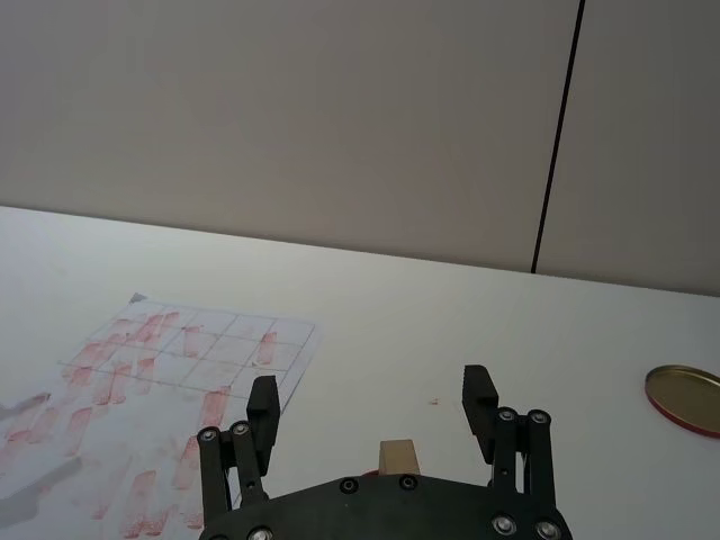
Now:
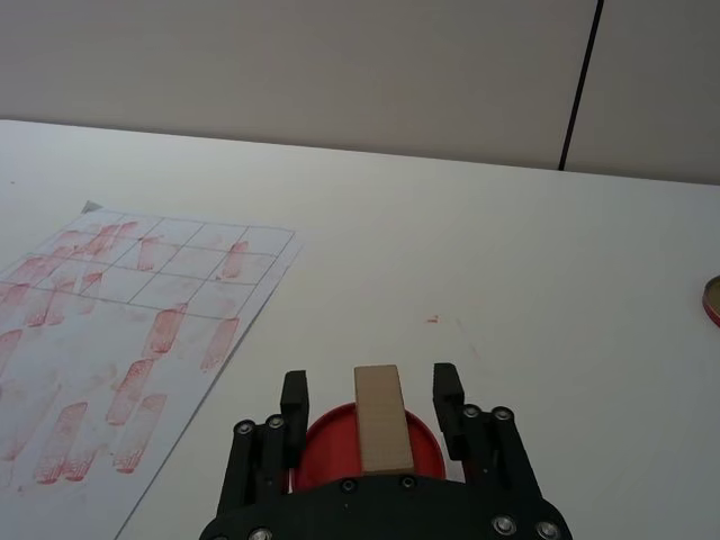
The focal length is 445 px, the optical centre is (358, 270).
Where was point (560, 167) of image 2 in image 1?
[532, 269]
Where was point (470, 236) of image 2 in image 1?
[461, 330]
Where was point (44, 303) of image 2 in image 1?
[107, 384]
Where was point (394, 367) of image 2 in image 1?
[410, 441]
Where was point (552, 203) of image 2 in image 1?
[527, 302]
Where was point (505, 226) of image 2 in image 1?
[489, 322]
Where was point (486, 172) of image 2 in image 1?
[472, 274]
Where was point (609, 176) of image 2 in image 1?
[571, 279]
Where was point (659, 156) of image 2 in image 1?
[610, 265]
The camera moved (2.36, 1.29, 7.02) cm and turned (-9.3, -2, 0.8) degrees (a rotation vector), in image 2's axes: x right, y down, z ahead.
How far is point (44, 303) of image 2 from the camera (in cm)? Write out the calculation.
Match in image 1: (107, 384)
Lens distortion: small
Without the rotation = (107, 384) rotated by (9.3, 2, -0.8) degrees = (135, 311)
Shift in x = 135 − 44 = 91 px
Pixels from centre = 135 − 358 = -223 px
Depth = (focal length × move right − pixels from centre × move ahead) ÷ shift = (445 × 2.36 − (-223) × 7.02) ÷ 91 = (1050.2 − (-1565.46)) ÷ 91 = 2615.66 ÷ 91 = 28.7 cm
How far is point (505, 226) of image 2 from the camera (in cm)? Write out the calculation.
Match in image 1: (489, 322)
Lens distortion: small
Without the rotation = (489, 322) rotated by (9.3, 2, -0.8) degrees = (506, 248)
Shift in y = 248 − 226 = 22 px
Pixels from centre = 248 − 270 = -22 px
Depth = (focal length × move down − pixels from centre × move ahead) ÷ shift = (445 × 1.29 − (-22) × 7.02) ÷ 22 = (574.05 − (-154.44)) ÷ 22 = 728.49 ÷ 22 = 33.1 cm
